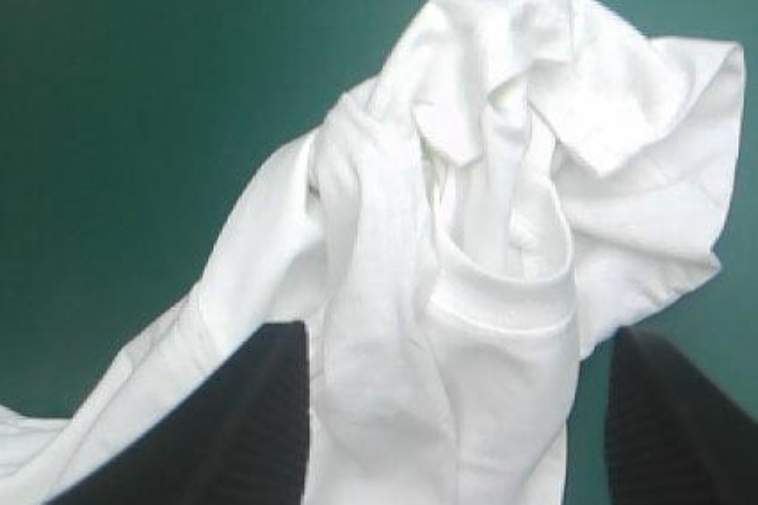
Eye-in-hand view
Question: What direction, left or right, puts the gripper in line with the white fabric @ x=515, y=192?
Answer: Right

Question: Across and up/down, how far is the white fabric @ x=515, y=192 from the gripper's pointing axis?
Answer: Right by 0.023 metres, then down by 0.055 metres

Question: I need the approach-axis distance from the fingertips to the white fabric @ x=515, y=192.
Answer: Around 0.196 metres

